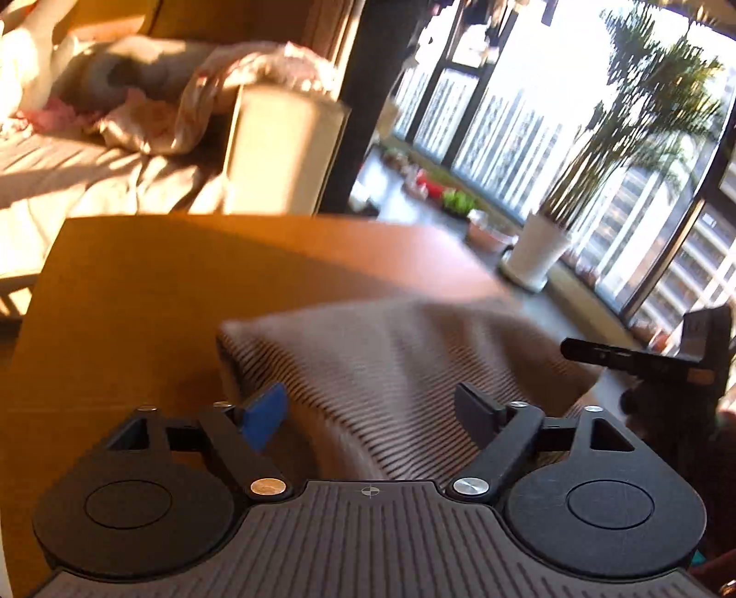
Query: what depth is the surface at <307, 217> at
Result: Approx. 18.1 inches.
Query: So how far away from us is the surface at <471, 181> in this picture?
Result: Approx. 104.6 inches.
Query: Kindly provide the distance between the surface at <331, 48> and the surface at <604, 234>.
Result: Approx. 74.4 inches.
